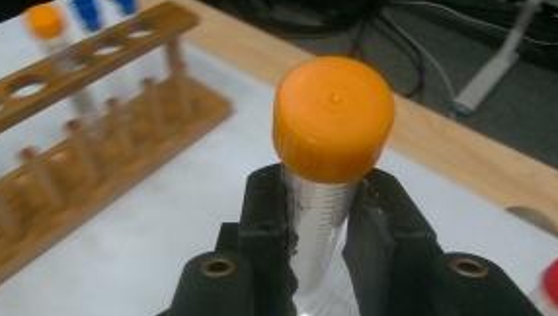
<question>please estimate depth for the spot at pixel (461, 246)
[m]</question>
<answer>0.303m.</answer>
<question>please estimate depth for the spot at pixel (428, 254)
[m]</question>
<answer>0.072m.</answer>
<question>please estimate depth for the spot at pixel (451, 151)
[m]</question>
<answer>0.398m.</answer>
